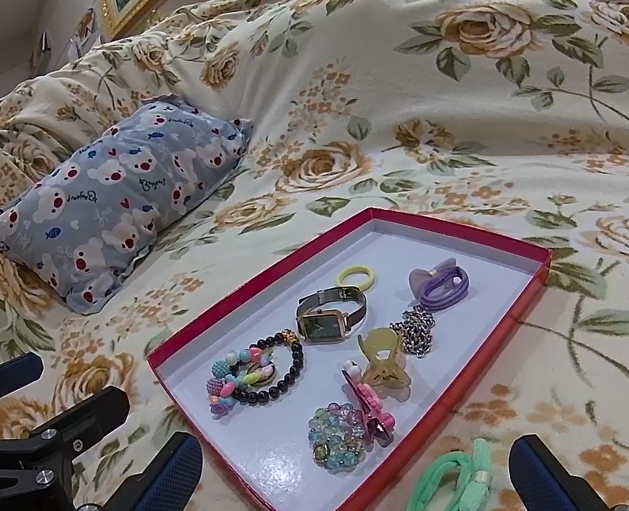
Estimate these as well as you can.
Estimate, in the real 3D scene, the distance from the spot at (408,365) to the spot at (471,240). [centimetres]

approx. 16.0 cm

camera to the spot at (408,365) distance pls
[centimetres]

approx. 23.6 cm

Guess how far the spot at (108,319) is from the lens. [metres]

approx. 0.489 m

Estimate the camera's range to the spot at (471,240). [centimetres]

approx. 33.4 cm

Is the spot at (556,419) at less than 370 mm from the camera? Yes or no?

yes

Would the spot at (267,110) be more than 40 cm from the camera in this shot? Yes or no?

yes

